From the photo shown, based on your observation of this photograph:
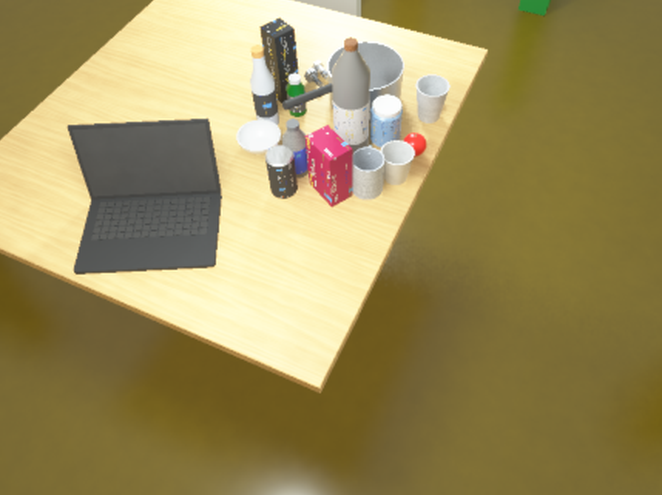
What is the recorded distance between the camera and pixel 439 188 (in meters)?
2.34

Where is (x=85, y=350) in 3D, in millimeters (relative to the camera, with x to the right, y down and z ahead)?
(-814, 342, 1992)

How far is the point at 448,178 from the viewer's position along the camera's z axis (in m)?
2.38

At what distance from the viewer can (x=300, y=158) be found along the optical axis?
1415mm

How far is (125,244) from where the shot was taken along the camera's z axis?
1.36m

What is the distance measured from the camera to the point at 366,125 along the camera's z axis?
1.45 m

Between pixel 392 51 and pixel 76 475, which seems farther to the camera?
pixel 76 475

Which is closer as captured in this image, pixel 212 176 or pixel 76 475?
pixel 212 176

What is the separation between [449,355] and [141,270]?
3.469ft

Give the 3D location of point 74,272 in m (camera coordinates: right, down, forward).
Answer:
(-0.564, 0.054, 1.321)

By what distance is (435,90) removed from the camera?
1.55m

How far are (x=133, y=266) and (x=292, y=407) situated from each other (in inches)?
30.32

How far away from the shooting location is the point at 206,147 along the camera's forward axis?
4.467 feet

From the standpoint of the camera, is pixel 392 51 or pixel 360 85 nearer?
pixel 360 85

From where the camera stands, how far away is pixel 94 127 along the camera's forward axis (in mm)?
1326

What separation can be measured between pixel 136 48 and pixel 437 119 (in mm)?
935

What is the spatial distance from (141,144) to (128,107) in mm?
350
